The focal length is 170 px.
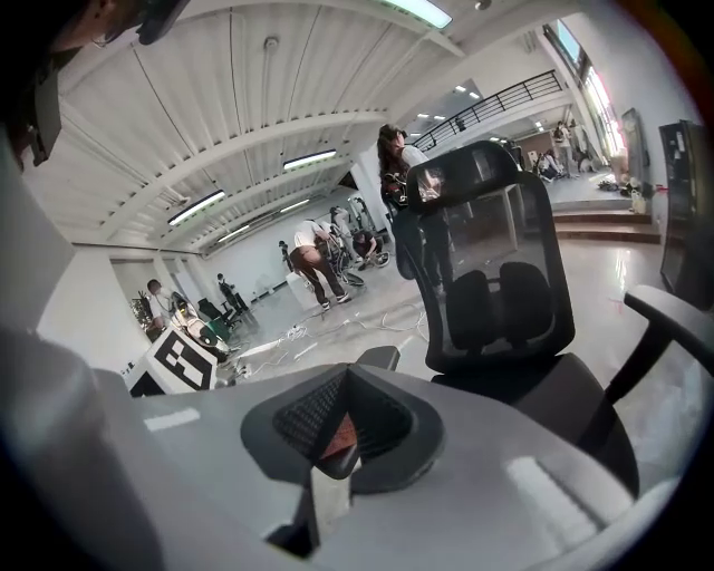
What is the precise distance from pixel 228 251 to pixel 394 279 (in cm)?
486.1

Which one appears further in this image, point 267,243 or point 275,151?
point 267,243

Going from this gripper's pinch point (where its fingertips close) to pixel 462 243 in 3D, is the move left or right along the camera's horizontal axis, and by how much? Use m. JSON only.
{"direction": "right", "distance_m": 0.342}

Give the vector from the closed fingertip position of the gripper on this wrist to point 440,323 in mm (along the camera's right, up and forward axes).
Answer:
(279, -86, 372)

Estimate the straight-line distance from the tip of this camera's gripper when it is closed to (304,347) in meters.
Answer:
1.986

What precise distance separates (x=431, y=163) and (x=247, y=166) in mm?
3733

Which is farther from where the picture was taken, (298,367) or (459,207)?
(298,367)

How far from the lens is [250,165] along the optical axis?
2.697 meters

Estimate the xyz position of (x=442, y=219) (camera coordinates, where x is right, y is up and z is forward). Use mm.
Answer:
(288, 192, 484)

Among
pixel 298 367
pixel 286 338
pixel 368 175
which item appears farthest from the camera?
pixel 368 175

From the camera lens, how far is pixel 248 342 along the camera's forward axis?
2.732 metres

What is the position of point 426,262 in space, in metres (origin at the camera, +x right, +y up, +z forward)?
(0.236, 0.053, 0.506)

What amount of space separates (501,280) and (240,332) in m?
4.540

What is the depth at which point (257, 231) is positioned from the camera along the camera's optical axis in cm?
464.7

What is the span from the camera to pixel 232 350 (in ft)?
8.730

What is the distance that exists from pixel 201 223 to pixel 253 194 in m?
1.662

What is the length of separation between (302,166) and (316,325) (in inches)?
163.52

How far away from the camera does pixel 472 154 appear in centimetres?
39.6

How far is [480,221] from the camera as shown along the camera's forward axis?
42.7cm

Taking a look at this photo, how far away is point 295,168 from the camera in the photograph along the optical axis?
12.796 ft

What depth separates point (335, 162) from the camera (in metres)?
4.282

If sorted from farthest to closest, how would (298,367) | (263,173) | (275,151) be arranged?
(263,173) → (275,151) → (298,367)

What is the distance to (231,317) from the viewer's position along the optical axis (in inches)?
168.71

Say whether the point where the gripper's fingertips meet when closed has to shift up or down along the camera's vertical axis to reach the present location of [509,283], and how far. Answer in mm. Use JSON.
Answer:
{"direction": "up", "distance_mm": 40}

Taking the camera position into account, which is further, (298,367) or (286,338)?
(286,338)

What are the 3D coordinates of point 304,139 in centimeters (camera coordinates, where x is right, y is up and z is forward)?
(-98.2, 283.9, 278.2)

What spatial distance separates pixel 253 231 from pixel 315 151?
2924 millimetres
